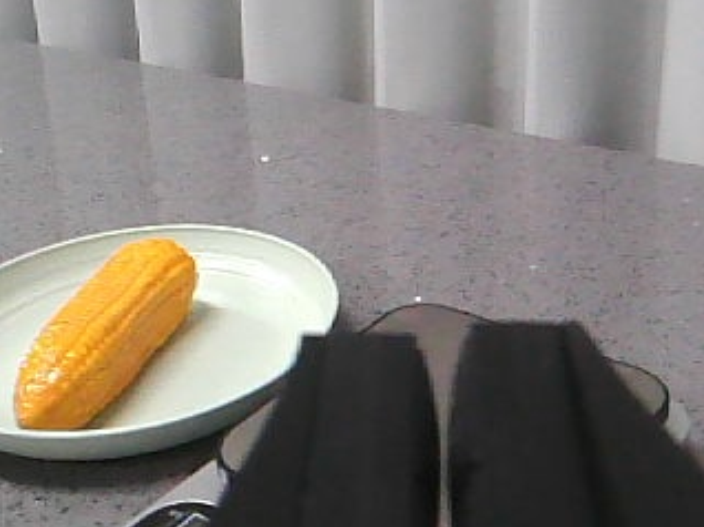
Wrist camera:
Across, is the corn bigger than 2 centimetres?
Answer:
Yes
